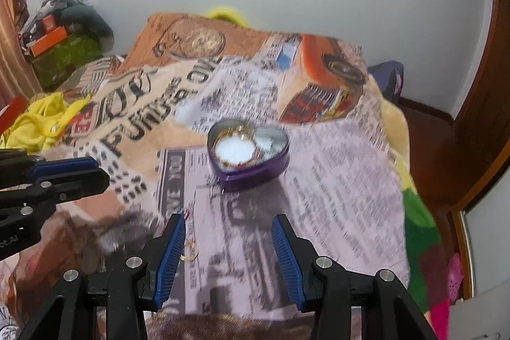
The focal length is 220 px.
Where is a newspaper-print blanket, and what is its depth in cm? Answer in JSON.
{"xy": [346, 193], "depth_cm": 22.5}
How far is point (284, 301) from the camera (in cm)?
14.7
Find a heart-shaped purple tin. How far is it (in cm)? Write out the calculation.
Position in the image: (269, 161)
Endpoints: (209, 155), (288, 155)
Apparent size = 288 - 209 = 79 px
Real size ≈ 9.1 cm
Distance from the camera = focal length * real size / apparent size = 220 * 9.1 / 79 = 25.3 cm
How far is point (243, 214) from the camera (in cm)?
21.9
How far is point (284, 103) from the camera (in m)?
0.336
